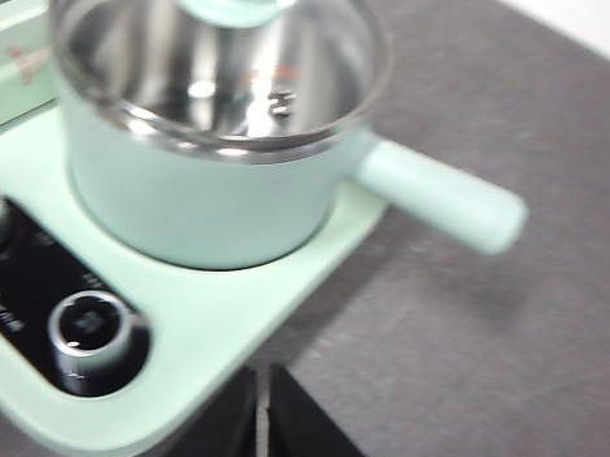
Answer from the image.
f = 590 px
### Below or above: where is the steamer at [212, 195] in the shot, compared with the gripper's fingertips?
In the shot, the steamer at [212, 195] is above the gripper's fingertips.

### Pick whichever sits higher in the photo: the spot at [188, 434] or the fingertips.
The fingertips are higher in the photo.

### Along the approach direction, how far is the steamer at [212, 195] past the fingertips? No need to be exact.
To be level with the steamer at [212, 195], the gripper must still advance 138 millimeters.

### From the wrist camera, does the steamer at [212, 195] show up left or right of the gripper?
Relative to the gripper, the steamer at [212, 195] is on the left.

